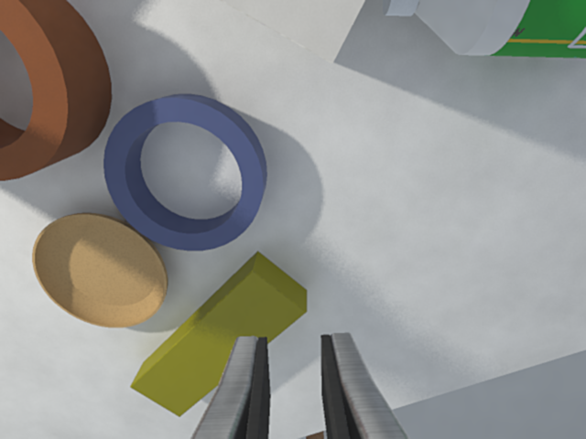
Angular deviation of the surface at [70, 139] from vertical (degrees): 0
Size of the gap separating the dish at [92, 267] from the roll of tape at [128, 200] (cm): 0.8
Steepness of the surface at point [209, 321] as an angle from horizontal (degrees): 1
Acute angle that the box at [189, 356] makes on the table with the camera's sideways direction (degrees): 47
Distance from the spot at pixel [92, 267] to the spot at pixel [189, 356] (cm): 10.6
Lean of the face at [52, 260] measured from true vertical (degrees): 55
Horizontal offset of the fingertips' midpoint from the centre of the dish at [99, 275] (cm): 17.4
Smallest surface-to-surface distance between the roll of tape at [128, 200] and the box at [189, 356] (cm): 2.5
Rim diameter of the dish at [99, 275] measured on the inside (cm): 9.9
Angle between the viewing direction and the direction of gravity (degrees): 25
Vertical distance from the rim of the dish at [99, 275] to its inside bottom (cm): 1.3
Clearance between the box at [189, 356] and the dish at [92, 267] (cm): 2.6
